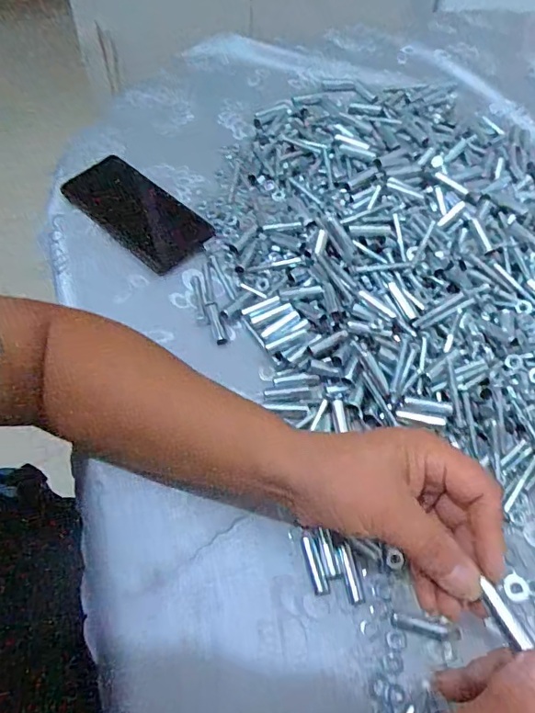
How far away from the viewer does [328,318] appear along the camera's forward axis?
0.453 meters

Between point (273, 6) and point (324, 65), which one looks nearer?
point (324, 65)

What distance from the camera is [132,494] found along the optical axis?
1.320 ft

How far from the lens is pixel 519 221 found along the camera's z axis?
0.499 m

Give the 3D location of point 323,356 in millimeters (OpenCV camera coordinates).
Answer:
(48, 0, 448)

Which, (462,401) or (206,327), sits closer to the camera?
(462,401)

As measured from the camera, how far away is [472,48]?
28.23 inches

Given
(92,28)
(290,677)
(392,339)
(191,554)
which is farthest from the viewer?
(92,28)

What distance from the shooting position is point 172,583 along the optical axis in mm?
383

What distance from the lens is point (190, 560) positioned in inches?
15.25

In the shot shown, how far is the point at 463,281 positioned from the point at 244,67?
42.5 cm

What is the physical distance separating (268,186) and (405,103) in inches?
9.03

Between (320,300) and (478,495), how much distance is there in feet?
0.804

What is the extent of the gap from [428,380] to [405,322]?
0.186 feet

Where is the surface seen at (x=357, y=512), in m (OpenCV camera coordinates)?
(0.050, 0.087, 0.288)

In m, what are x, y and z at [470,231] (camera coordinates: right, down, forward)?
(0.193, -0.119, 0.490)

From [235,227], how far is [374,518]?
345 millimetres

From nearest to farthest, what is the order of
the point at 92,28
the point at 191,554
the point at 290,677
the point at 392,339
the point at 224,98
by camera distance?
the point at 290,677, the point at 191,554, the point at 392,339, the point at 224,98, the point at 92,28

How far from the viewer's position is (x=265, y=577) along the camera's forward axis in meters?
0.382

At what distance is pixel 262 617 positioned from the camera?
37.2 cm

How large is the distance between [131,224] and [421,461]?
0.387 m

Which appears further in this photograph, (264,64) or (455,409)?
(264,64)

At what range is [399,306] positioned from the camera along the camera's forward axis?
0.453 meters
